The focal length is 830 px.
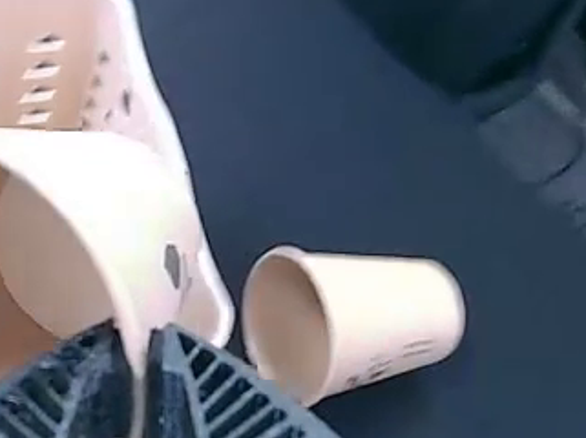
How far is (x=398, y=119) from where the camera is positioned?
512 mm

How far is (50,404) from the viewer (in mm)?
108

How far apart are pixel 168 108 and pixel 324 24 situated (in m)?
0.126

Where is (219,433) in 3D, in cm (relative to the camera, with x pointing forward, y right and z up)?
(10.7, -0.9, -2.8)

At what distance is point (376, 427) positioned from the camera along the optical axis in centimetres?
42.0

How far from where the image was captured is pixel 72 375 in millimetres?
114

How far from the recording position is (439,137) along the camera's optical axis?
0.516 metres

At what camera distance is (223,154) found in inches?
18.00

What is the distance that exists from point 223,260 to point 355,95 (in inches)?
5.68

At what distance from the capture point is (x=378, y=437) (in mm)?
419

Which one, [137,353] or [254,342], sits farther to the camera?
[254,342]

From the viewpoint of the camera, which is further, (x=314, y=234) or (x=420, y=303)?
(x=314, y=234)

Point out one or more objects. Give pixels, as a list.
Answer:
- basket [53, 57]

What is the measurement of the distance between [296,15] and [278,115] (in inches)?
3.08

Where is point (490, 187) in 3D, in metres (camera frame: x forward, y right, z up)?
(0.513, 0.116, 0.019)

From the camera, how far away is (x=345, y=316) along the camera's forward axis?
14.20 inches

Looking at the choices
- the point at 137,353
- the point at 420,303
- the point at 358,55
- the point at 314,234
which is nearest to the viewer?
the point at 137,353
